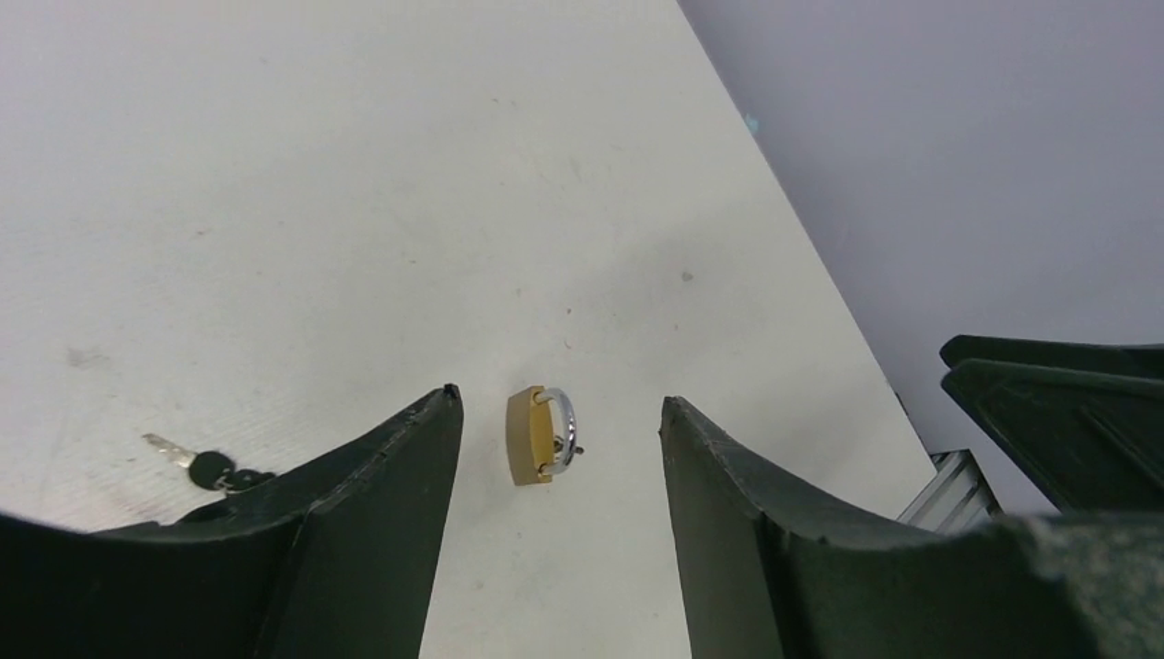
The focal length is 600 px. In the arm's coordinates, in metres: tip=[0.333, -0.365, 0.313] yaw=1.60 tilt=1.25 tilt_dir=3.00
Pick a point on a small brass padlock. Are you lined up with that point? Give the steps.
Small brass padlock: pixel (544, 452)
Where the gripper would land if it went straight down: (380, 486)
Error right in the image ~ 0.101 m
Error up in the image ~ 0.024 m
Image right, in the arm's axes = (cos(yaw), sin(yaw)) = (cos(1.60), sin(1.60)) = (-0.029, 1.000)
Image up, in the arm's axes = (-sin(yaw), cos(yaw)) = (-1.000, -0.029)
Move = error right * image right + error up * image up = 0.101 * (-0.029, 1.000) + 0.024 * (-1.000, -0.029) = (-0.027, 0.100) m
New position = tip + move = (0.333, -0.365) + (-0.027, 0.100) = (0.306, -0.265) m
Length of the move = sqrt((-0.027)**2 + 0.100**2) = 0.104 m
Lined up (within 0.02 m)? 0.104 >= 0.02, so no
